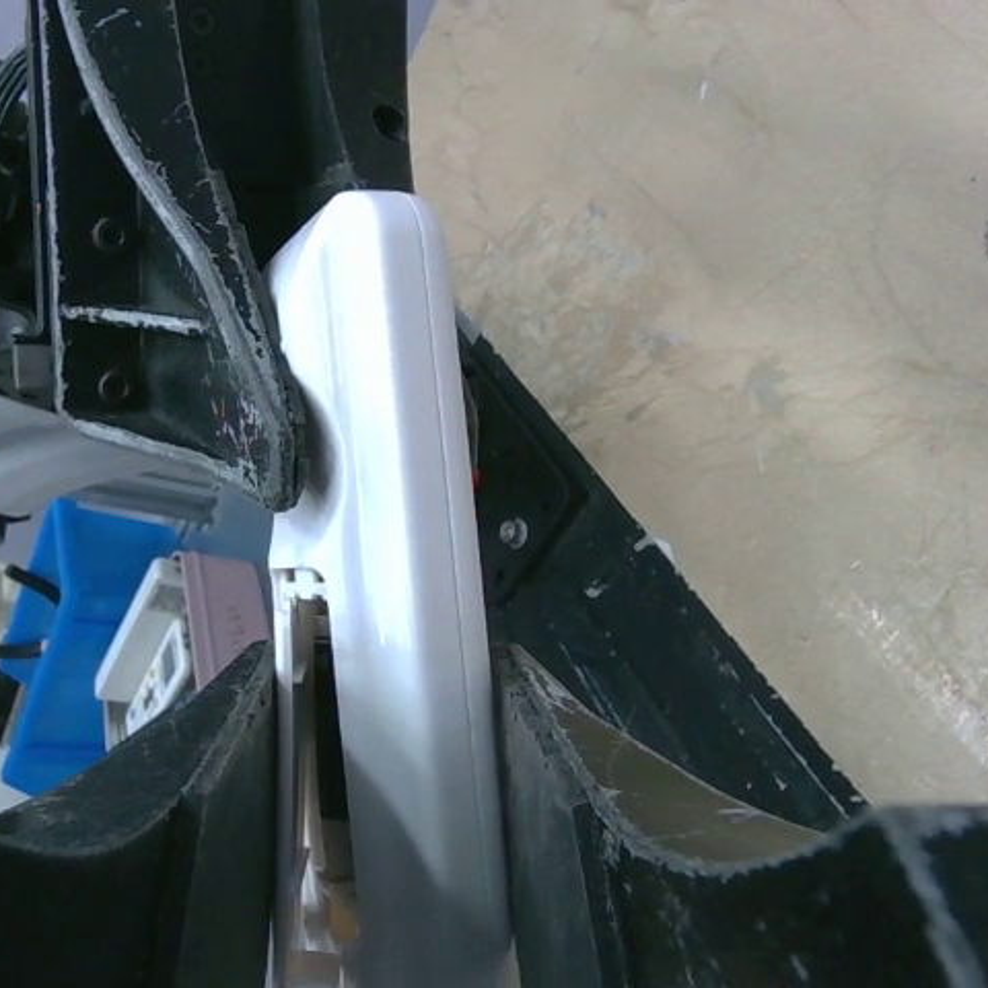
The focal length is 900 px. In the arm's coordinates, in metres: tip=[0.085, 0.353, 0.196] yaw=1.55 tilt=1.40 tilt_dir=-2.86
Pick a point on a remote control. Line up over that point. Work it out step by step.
Remote control: at (400, 495)
Where the gripper would land: (967, 745)
Offset right in the picture ~ 0.031 m (measured in the arm's xy plane; from this camera angle, the point appears left of the landing spot)
Offset up in the picture ~ 0.015 m
Picture right, in the arm's axes = (cos(yaw), sin(yaw)) = (cos(1.55), sin(1.55)) = (0.021, 1.000)
Picture up, in the arm's axes = (-sin(yaw), cos(yaw)) = (-1.000, 0.021)
Move = offset right * picture right + offset up * picture up = 0.031 * (0.021, 1.000) + 0.015 * (-1.000, 0.021) = (-0.014, 0.031) m
New position = tip + move = (0.085, 0.353) + (-0.014, 0.031) = (0.071, 0.384) m
Length of the move = sqrt((-0.014)**2 + 0.031**2) = 0.034 m
Lined up before the move (within 0.02 m)? 0.034 >= 0.02, so no
